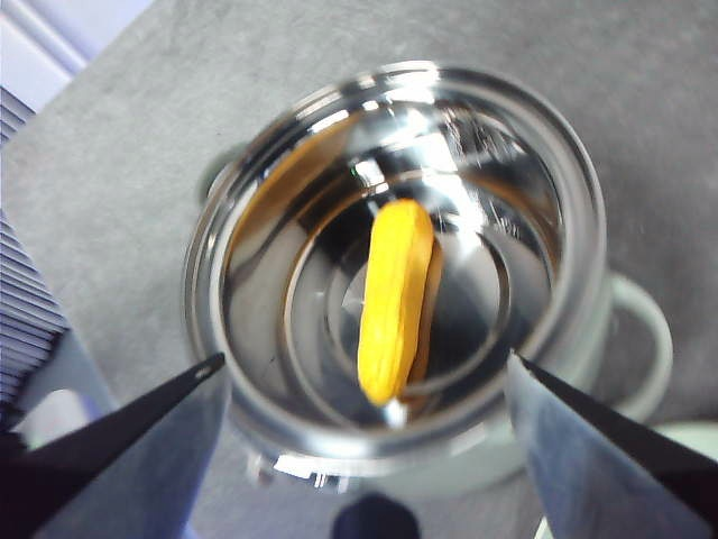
The separation between the fingertips and the steamer measures 18.5 cm.
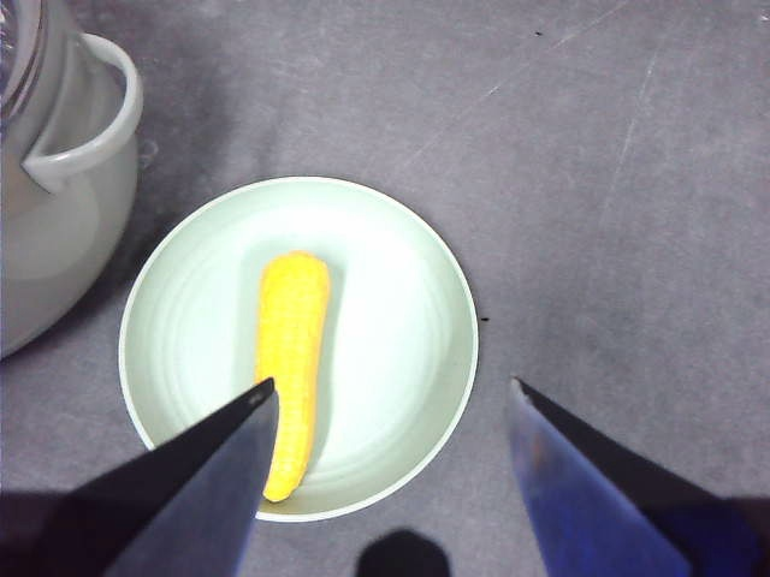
The separation between the fingertips and the corn measures 16.5 cm.
